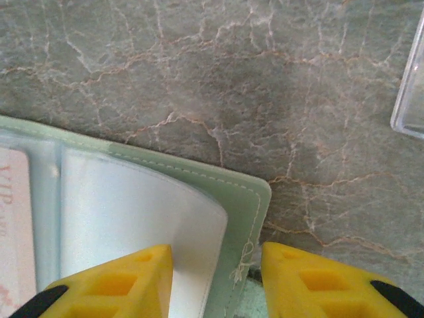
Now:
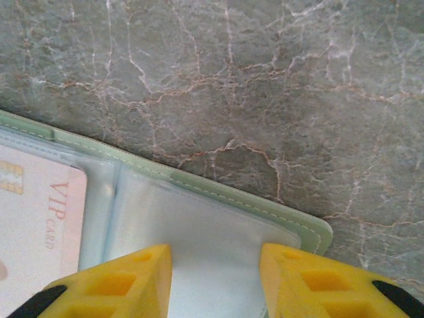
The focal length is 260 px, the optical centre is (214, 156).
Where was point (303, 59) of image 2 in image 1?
[227, 28]
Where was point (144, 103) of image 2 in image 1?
[85, 83]
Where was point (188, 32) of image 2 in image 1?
[118, 9]
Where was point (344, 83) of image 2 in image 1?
[268, 49]
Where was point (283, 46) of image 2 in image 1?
[208, 17]
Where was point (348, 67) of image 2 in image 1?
[270, 33]
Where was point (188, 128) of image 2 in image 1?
[129, 104]
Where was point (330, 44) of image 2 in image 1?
[251, 12]
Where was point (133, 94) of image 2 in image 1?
[74, 75]
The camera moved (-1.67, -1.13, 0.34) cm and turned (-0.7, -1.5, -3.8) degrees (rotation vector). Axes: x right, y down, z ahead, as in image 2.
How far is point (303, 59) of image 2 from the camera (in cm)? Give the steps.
Same point in image 1: (227, 28)
Lens distortion: small
With the camera's turn undone = (227, 28) rotated by (0.7, 1.5, 3.8) degrees = (243, 25)
Disparity in x = 243 - 303 = -60 px
Pixels from centre = 243 - 214 = 29 px
Depth = (focal length * move right - pixels from centre * move ahead) / disparity = (260 * (-1.67) - 29 * 0.34) / (-60) = (-434.2 - 9.86) / (-60) = -444.06 / (-60) = 7.4 cm
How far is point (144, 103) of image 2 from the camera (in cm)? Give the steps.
Same point in image 1: (85, 83)
Lens distortion: small
With the camera's turn undone = (85, 83) rotated by (0.7, 1.5, 3.8) degrees = (98, 72)
Disparity in x = 98 - 144 = -46 px
Pixels from centre = 98 - 214 = -116 px
Depth = (focal length * move right - pixels from centre * move ahead) / disparity = (260 * (-1.67) - (-116) * 0.34) / (-46) = (-434.2 - (-39.44)) / (-46) = -394.76 / (-46) = 8.6 cm
